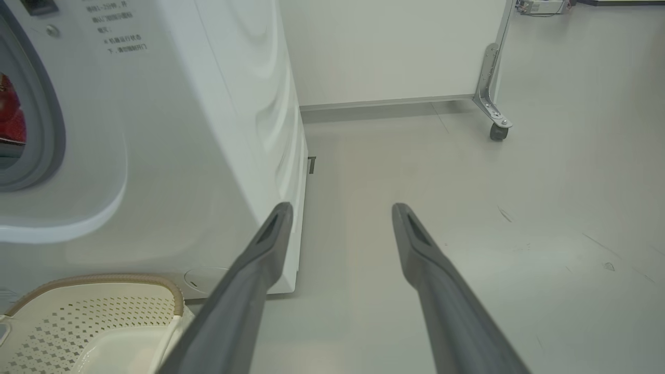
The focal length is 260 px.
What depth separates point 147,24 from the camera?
160 millimetres

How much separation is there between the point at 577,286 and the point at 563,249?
78 mm

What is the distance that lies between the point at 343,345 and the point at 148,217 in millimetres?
324

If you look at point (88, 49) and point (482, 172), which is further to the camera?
point (482, 172)

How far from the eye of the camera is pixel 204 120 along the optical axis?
0.21 m

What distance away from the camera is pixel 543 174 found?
1.995 ft

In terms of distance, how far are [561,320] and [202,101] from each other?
56.2 cm

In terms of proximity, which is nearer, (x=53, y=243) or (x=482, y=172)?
(x=53, y=243)

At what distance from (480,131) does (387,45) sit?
37.8cm

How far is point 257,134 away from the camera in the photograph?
328mm

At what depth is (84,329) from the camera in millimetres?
405

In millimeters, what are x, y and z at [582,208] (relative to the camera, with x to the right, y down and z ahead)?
(542, 6, 524)

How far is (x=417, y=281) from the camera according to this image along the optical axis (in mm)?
87

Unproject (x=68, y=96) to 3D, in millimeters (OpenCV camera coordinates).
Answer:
(-224, -93, 204)

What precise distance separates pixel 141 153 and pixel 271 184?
0.17 metres

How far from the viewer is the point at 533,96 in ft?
2.92

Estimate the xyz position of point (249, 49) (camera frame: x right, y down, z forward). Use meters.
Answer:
(-0.106, -0.203, 0.325)

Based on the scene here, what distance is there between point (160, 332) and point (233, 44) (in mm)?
461

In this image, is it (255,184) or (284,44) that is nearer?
(255,184)

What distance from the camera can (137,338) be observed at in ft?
1.38

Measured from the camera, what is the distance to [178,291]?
332 mm

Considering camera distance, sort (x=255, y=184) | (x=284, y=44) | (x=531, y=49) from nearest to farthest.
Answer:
(x=255, y=184)
(x=284, y=44)
(x=531, y=49)

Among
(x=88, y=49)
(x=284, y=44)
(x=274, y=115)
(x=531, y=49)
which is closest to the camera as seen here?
(x=88, y=49)
